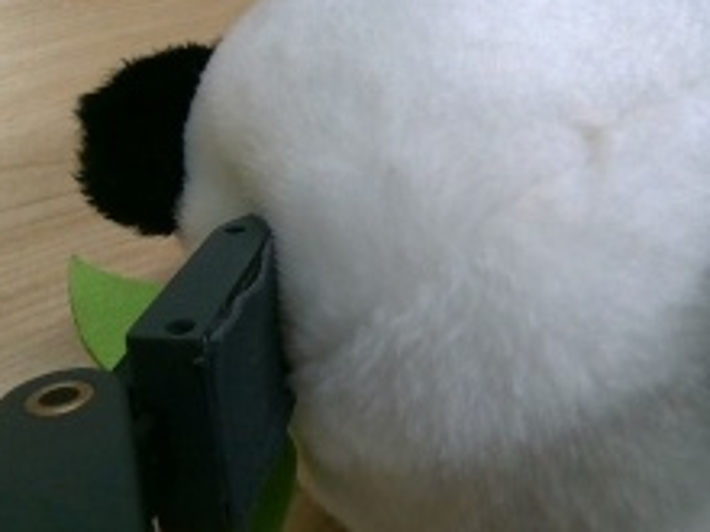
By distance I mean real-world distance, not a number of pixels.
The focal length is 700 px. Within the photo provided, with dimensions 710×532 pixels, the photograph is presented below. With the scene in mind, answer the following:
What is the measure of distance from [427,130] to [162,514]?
0.186 feet

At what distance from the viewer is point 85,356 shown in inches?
6.01

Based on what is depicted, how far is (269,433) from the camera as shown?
87mm

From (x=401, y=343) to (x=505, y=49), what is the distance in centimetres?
4.3

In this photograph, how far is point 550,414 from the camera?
0.088m

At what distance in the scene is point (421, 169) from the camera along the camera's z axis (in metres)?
0.095

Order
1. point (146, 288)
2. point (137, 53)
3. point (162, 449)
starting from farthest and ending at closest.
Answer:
point (137, 53) > point (146, 288) > point (162, 449)

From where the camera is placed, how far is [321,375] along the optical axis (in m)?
0.091

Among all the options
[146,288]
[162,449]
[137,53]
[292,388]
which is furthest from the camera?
[137,53]

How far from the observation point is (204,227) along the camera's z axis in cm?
10.9

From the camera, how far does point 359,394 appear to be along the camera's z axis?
87 mm

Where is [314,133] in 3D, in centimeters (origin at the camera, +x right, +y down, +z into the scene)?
(-0.6, -1.9, 10.3)

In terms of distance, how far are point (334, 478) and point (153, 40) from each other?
163mm

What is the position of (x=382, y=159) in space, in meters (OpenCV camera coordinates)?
(0.004, -0.015, 0.098)

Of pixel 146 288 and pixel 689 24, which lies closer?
pixel 689 24

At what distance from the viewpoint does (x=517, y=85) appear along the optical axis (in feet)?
0.305

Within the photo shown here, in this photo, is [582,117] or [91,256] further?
[91,256]

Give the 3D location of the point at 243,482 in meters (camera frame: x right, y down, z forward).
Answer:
(-0.012, 0.024, 0.079)

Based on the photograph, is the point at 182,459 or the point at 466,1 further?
the point at 466,1

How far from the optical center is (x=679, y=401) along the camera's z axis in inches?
3.05

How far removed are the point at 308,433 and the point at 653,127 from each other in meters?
0.062

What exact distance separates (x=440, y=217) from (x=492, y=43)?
0.026 metres
